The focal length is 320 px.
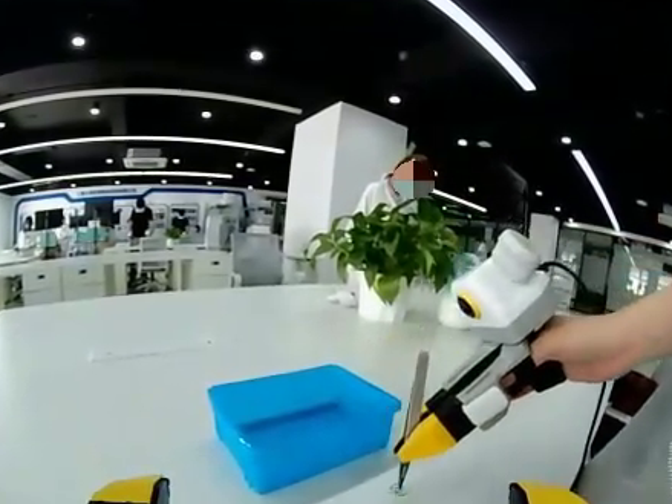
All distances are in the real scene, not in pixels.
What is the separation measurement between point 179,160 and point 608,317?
5576 mm

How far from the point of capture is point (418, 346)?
64.4 cm

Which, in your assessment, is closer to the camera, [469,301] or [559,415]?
[469,301]

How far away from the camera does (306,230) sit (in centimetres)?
348.6

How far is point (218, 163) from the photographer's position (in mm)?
4913

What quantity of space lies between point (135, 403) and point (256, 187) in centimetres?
511.7

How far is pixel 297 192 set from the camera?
3.71 metres

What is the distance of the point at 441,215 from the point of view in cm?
81.7

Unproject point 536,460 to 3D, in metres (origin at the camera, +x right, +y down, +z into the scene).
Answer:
(0.232, 0.221, 0.256)

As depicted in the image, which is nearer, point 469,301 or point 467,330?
point 469,301

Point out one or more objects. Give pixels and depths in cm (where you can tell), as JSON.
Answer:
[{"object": "container", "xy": [303, 418], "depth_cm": 33.5}, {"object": "potted plant", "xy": [392, 258], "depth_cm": 76.2}, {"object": "tweezers", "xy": [415, 402]}]

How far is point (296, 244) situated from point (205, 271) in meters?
1.24

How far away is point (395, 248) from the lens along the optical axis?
2.468ft

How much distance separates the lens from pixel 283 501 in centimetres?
20.3

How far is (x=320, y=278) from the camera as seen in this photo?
2.76 meters

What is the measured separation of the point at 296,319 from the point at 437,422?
0.61 meters

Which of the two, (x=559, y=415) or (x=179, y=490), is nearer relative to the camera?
(x=179, y=490)

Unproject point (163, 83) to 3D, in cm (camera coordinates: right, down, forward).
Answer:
(-185.2, -198.5, 286.2)
